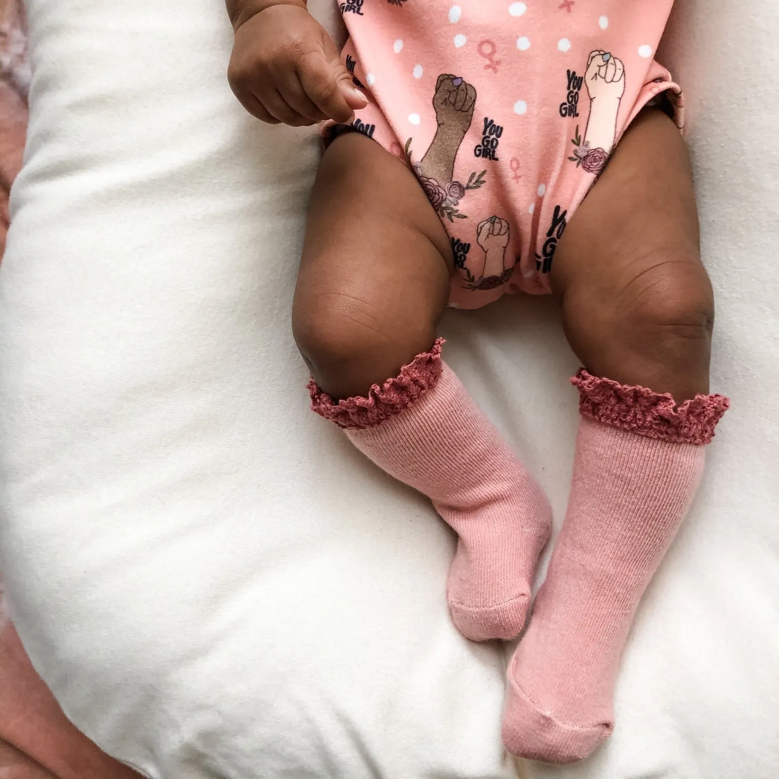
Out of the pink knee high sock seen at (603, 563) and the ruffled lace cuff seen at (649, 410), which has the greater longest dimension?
pink knee high sock
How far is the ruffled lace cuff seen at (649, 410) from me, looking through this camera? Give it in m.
0.490
